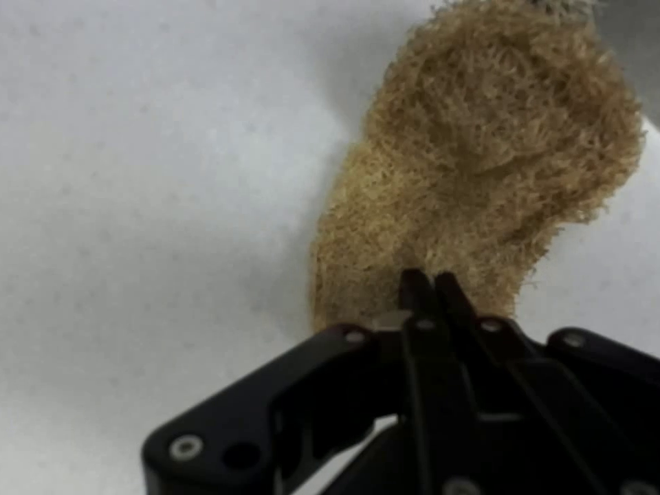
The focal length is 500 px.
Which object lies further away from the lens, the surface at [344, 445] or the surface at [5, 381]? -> Farther: the surface at [5, 381]
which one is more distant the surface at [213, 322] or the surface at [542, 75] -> The surface at [213, 322] is the more distant one.
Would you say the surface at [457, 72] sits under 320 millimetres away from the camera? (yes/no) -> Yes
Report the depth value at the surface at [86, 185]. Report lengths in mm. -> 175 millimetres.
